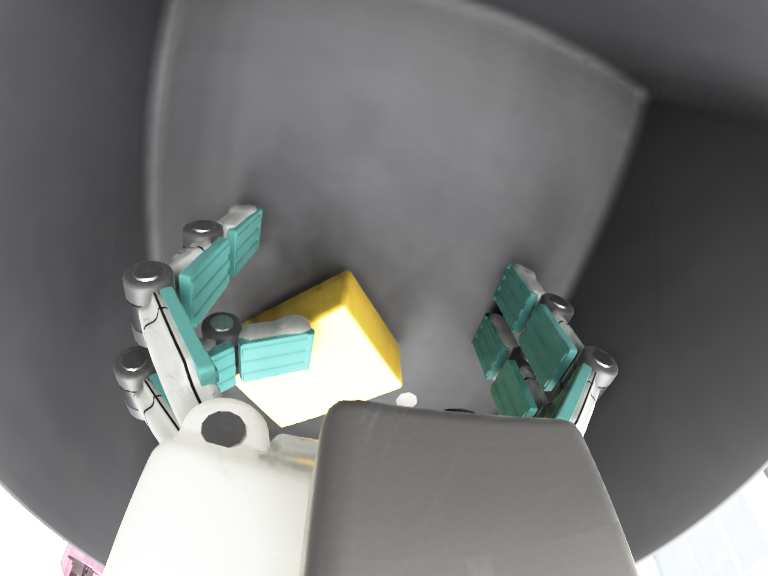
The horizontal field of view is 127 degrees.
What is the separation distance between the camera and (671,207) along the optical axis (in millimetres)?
97

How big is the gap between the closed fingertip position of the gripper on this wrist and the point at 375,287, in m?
0.007

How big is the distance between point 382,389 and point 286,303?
0.191ft

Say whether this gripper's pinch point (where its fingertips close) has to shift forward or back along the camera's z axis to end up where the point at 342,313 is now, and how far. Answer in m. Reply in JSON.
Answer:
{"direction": "back", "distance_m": 0.023}

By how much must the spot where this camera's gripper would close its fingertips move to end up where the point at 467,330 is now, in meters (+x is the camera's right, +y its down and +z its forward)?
(0.045, 0.022, 0.020)

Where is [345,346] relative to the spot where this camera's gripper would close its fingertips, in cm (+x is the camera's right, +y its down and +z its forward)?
(-1.2, 2.3, -1.5)

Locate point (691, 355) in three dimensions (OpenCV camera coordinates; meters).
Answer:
(0.101, 0.022, 0.080)

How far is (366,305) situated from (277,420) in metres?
0.075

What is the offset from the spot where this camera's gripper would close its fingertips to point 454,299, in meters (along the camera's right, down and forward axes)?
(0.036, 0.006, 0.010)

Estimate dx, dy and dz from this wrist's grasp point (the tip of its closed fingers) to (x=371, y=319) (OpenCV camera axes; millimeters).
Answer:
(-2, 14, -2)

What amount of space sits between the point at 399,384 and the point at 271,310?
68 mm

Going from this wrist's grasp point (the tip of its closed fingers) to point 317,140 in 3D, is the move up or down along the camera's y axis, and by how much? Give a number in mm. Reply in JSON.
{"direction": "up", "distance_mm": 56}

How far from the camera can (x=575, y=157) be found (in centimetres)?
12.5

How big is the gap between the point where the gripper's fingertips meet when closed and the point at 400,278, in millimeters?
12

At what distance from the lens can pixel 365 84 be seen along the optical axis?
0.113 m

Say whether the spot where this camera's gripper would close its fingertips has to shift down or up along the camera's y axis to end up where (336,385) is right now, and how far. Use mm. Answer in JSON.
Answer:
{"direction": "down", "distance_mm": 43}

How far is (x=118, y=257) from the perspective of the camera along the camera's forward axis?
0.117 meters

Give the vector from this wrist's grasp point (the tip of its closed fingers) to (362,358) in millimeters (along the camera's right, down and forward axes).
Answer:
(-6, 29, -12)

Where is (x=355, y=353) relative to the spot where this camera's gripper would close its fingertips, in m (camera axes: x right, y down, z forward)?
(-0.009, 0.026, -0.013)

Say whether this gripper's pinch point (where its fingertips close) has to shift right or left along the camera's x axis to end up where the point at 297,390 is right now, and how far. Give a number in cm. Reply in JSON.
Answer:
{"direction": "left", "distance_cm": 3.6}
